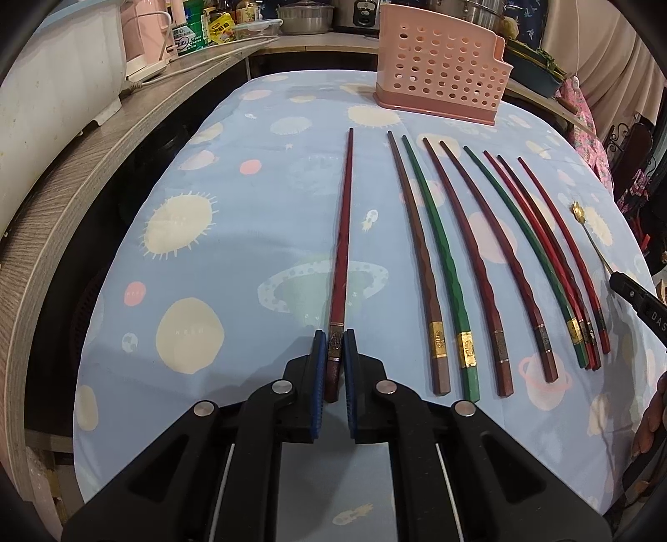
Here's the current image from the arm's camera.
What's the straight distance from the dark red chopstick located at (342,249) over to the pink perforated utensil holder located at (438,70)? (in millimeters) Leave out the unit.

272

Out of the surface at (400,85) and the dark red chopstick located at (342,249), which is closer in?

dark red chopstick located at (342,249)

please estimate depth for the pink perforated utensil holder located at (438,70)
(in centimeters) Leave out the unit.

22.5

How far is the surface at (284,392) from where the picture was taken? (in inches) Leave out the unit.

2.8

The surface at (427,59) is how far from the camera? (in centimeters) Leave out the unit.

21.4

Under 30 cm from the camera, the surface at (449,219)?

Yes

